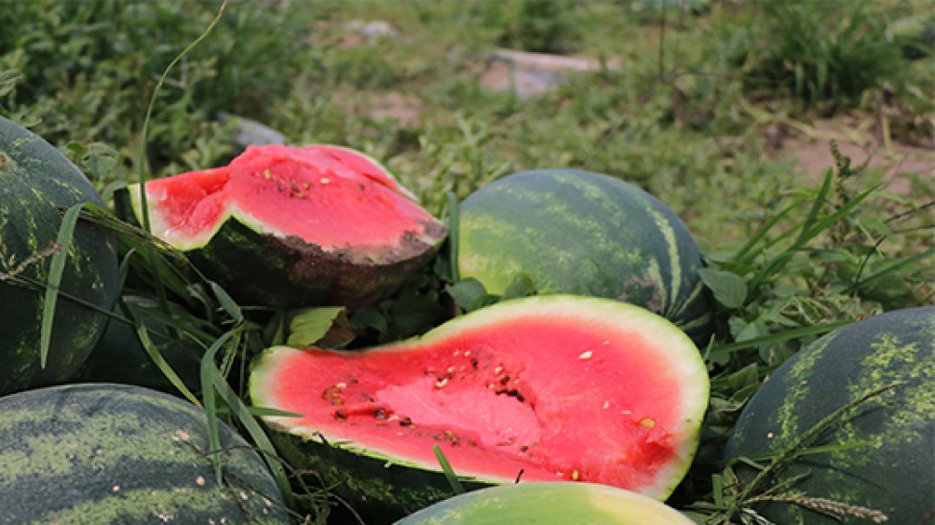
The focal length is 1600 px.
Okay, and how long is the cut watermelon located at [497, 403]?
Maybe 30.0 centimeters.

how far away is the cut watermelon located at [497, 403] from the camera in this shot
Looks like 110.7 centimeters.

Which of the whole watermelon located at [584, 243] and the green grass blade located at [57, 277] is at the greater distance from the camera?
The whole watermelon sits farther back.

